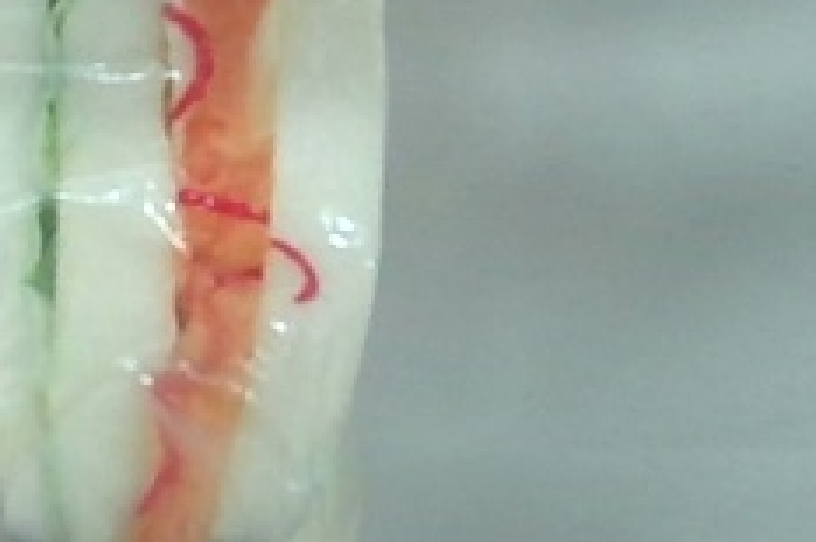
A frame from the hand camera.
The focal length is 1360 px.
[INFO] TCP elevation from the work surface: 0.125 m
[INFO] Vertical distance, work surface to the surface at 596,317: 0.000 m
